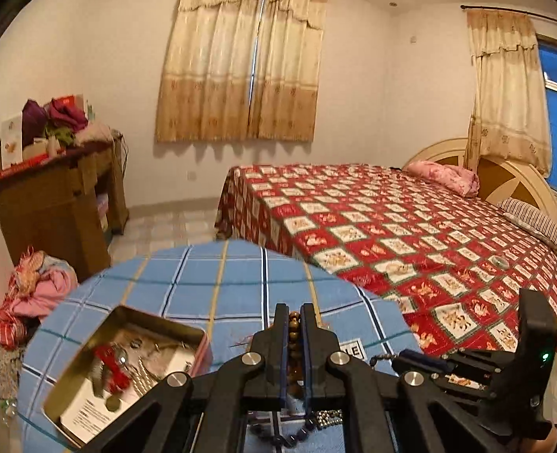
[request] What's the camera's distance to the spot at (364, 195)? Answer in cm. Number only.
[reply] 101.5
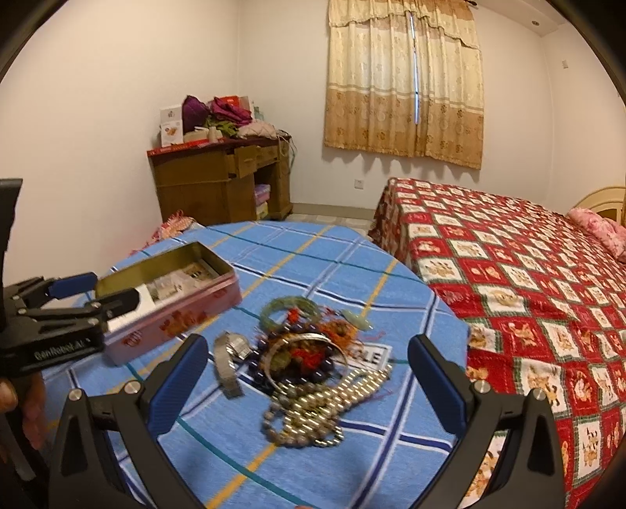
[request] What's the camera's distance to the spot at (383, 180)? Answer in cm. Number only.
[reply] 205.3
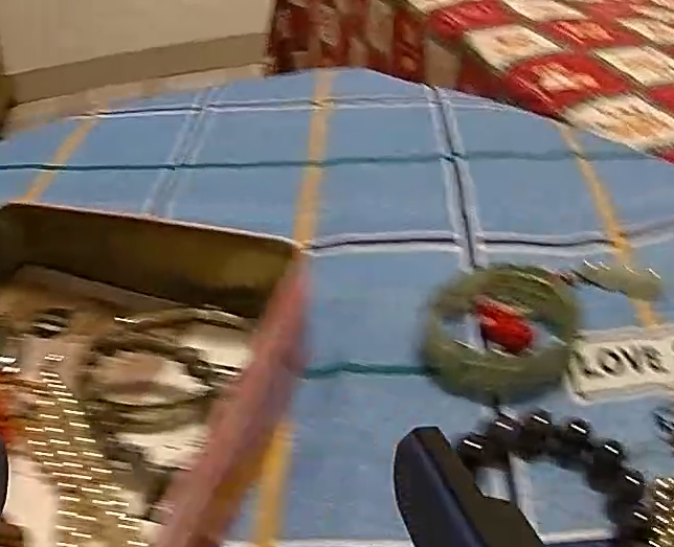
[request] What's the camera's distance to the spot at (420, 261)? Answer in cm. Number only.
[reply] 28.9
